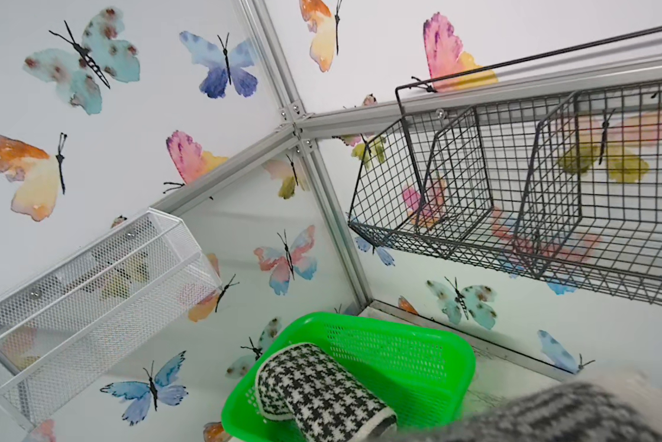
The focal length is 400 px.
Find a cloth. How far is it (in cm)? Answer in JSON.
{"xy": [309, 391], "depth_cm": 60.1}
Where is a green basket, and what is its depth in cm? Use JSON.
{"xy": [412, 364], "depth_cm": 66.7}
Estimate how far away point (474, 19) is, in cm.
44.0
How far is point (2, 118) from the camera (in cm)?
52.8
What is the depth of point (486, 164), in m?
0.491
